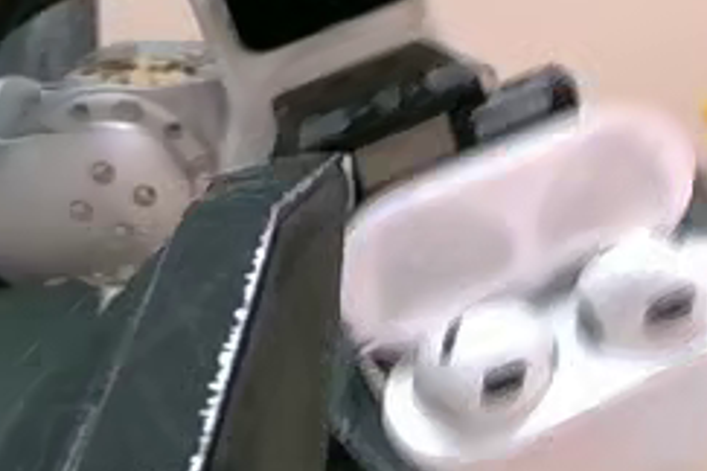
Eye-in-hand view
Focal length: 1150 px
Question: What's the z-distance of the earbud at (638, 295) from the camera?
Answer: 17.4 centimetres

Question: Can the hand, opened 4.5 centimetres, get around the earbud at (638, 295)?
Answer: yes

